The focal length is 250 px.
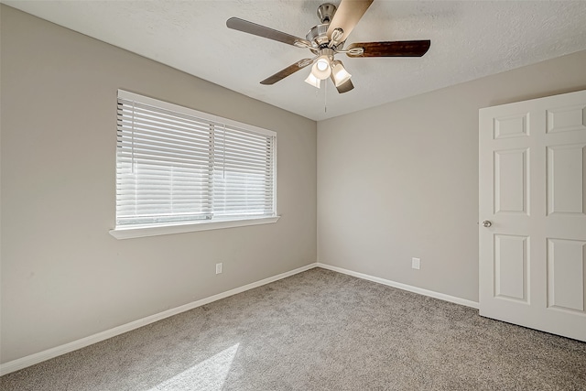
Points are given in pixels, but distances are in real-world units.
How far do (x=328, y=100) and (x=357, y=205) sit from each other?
1.54m

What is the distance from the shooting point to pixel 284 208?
3.63 metres

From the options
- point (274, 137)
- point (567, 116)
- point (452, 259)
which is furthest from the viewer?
point (274, 137)

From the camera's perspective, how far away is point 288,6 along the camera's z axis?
1.66 metres

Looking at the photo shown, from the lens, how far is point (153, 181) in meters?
2.35

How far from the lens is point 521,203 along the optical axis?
90.1 inches

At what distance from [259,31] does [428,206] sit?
8.64 ft

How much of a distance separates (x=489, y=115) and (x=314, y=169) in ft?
7.66

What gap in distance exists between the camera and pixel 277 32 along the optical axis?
148cm

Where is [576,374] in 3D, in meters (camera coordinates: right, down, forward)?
(1.90, 1.20, 1.65)

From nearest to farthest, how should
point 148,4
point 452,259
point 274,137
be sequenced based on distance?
point 148,4 → point 452,259 → point 274,137

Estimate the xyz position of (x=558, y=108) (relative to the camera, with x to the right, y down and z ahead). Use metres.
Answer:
(2.29, -0.75, 2.12)

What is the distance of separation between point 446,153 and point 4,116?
12.8 ft

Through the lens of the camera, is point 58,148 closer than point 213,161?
Yes

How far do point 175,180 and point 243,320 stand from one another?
1.54 meters

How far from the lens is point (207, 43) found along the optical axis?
6.79ft

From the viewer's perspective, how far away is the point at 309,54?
2.23 metres

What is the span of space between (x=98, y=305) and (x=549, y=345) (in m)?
3.69

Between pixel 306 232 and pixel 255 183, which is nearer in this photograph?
pixel 255 183

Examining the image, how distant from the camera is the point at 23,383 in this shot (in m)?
1.58

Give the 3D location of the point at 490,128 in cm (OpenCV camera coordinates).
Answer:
(195, -66, 243)

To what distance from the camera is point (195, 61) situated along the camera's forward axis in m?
2.35

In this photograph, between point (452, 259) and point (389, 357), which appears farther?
point (452, 259)
